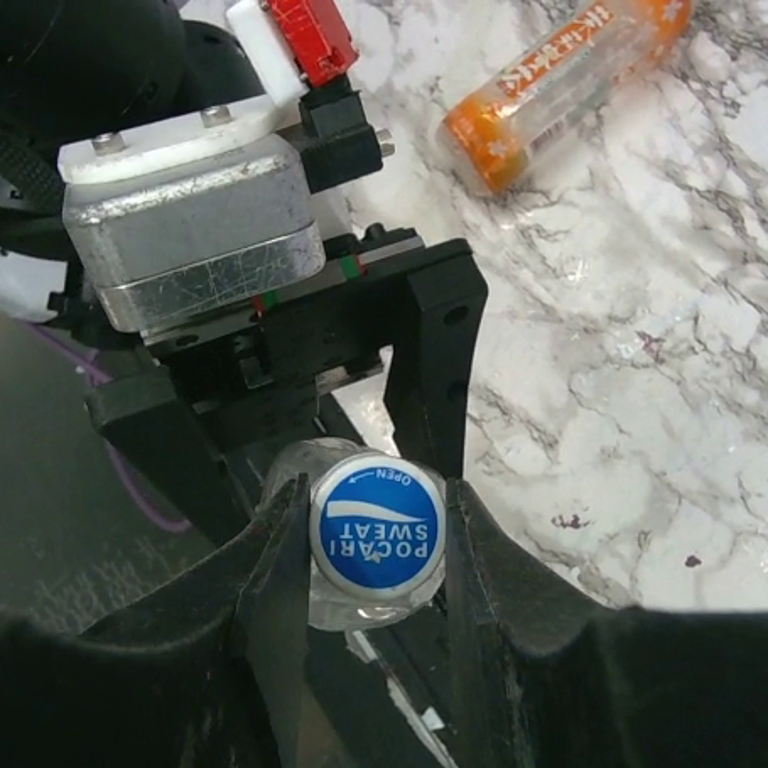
In a depth map coloured red for near and blue for far, would the bottle at (544, 93) be bluer than the blue cap at (378, 507)? Answer in JSON.
Answer:
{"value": "yes"}
Which way in the image would the blue cap at (378, 507) need to slide to cover the bottle at (544, 93), left or right? Answer in JSON.
Answer:
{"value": "right"}
Looking from the camera, where would a wedge on the blue cap at (378, 507) stop it from drifting sideways into the bottle at (544, 93), left or right? Answer in JSON.
Answer:
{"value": "right"}
